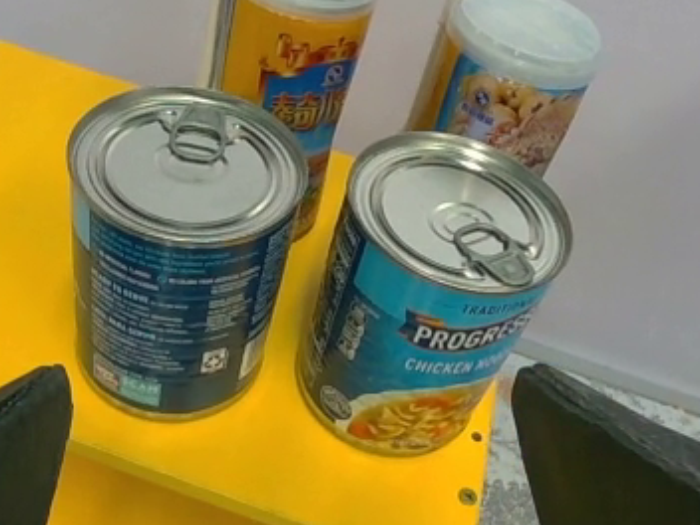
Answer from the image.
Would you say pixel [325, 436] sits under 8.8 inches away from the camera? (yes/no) No.
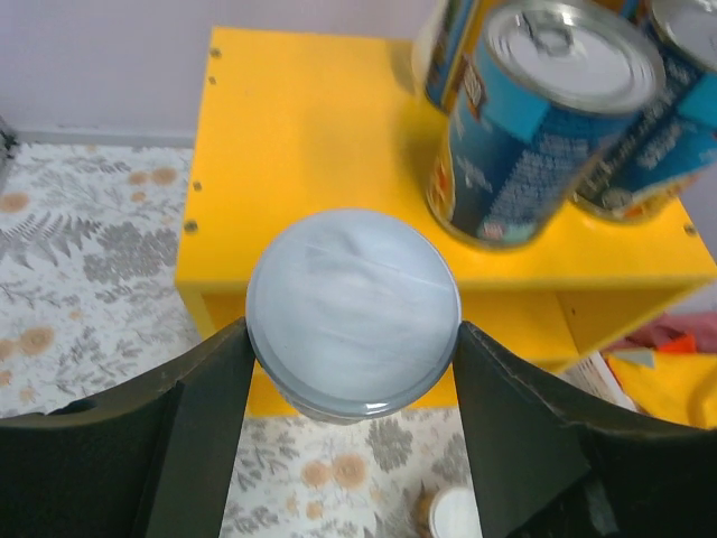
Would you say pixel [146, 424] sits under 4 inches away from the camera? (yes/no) Yes.
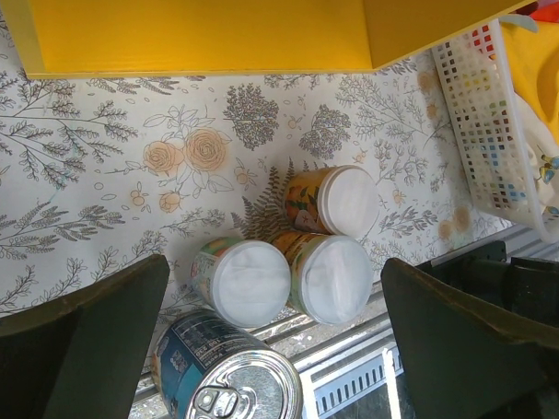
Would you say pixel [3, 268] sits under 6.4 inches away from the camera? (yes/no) No.
